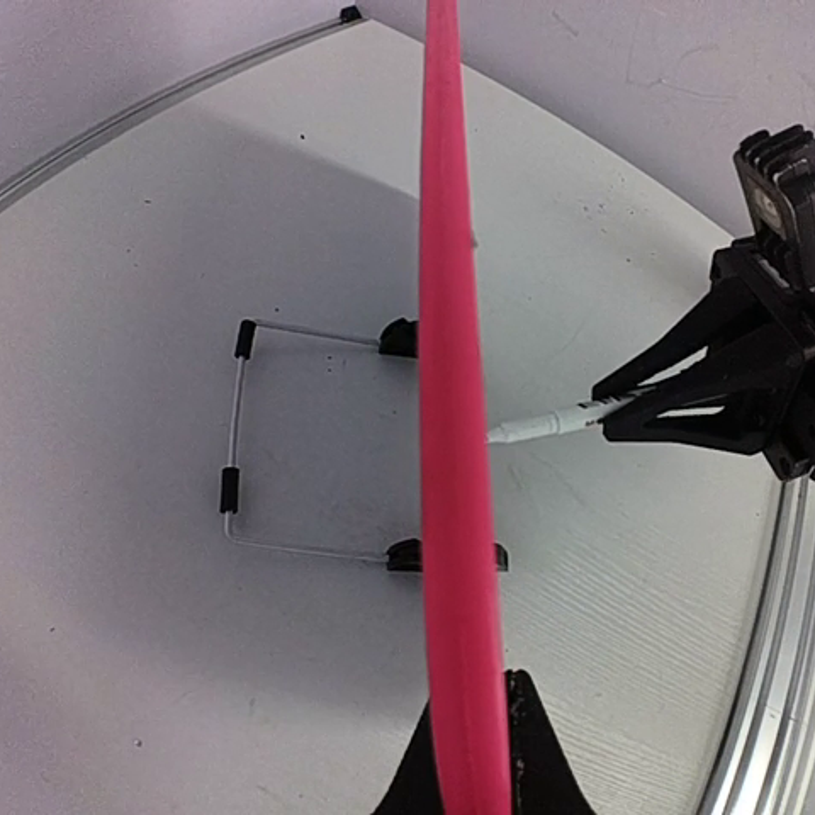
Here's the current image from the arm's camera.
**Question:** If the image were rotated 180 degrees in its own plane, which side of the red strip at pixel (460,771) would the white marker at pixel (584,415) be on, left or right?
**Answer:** left

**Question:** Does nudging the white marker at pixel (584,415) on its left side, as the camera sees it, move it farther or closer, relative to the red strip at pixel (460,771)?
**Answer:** farther

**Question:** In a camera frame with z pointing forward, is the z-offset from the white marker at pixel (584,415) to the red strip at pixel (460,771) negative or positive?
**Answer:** negative

